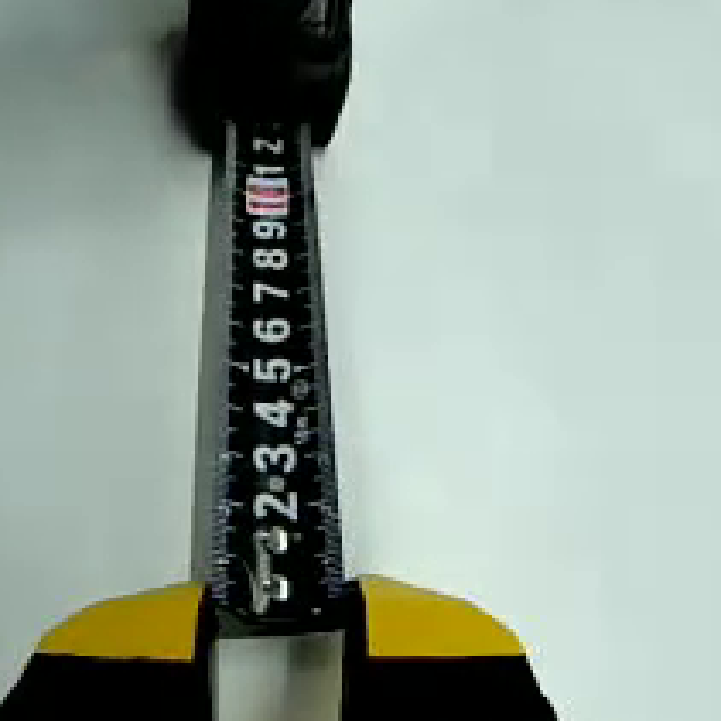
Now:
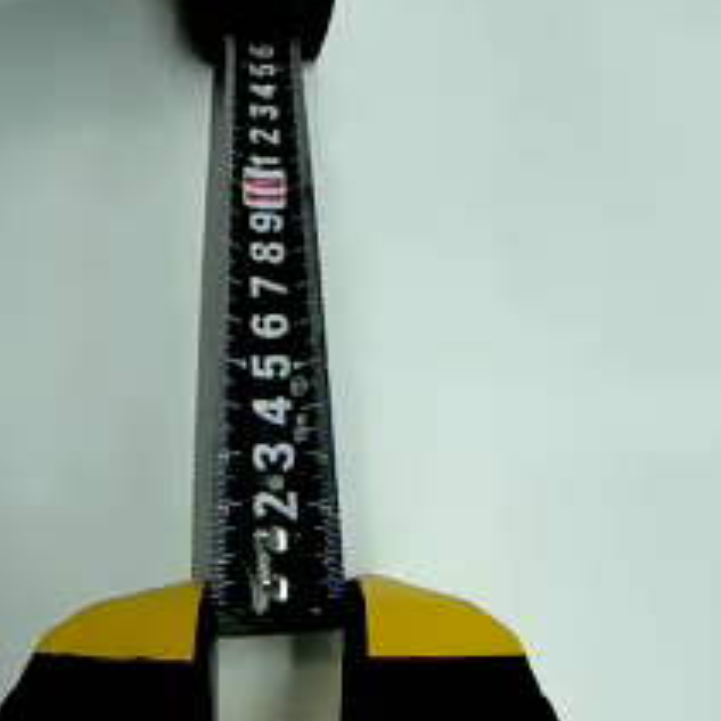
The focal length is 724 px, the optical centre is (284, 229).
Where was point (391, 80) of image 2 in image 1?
[411, 157]
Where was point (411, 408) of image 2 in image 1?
[432, 546]
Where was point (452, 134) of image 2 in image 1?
[478, 222]
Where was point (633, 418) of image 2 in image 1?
[667, 547]
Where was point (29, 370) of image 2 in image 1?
[14, 496]
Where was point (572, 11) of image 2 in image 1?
[603, 72]
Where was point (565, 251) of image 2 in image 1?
[599, 358]
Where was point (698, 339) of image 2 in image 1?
out of view
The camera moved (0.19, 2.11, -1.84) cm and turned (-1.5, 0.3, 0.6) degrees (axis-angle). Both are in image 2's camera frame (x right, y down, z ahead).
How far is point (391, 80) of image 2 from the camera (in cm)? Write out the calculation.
Same point in image 1: (411, 157)
Lens distortion: small
Corrected for the turn = (411, 157) rotated by (1.5, -0.3, -0.6) degrees = (407, 137)
Disparity in y = 137 - 80 = 57 px
Pixels from centre = 137 - 229 = -92 px
Depth = (focal length · move down - pixels from centre · move ahead) / disparity = (724 · 2.11 - (-92) · (-1.84)) / 57 = (1527.64 - 169.28) / 57 = 1358.36 / 57 = 23.8 cm
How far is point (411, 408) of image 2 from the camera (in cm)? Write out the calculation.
Same point in image 1: (432, 546)
Lens distortion: too large to triangulate
Depth ≈ 15.6 cm
